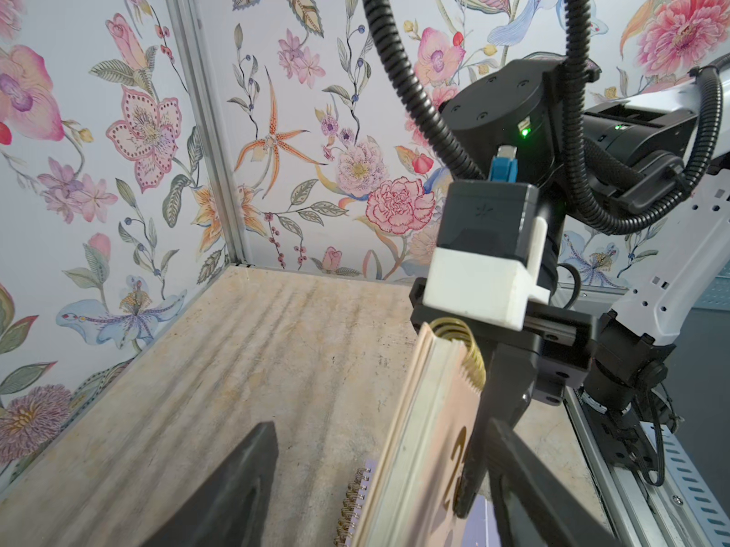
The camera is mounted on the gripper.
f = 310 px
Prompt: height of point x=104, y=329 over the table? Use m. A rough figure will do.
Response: 0.06m

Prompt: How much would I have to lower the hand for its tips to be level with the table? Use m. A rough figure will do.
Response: 0.33m

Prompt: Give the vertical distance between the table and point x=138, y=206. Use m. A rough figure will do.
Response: 0.20m

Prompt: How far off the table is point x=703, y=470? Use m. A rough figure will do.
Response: 0.00m

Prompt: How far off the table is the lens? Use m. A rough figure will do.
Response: 0.42m

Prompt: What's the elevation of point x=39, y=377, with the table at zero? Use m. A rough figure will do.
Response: 0.07m

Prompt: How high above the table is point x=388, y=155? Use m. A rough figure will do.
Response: 0.26m

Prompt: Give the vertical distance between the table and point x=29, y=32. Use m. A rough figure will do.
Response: 0.43m

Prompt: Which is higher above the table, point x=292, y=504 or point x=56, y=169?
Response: point x=56, y=169

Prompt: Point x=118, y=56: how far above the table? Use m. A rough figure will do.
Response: 0.41m

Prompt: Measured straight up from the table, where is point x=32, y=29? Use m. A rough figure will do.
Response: 0.43m

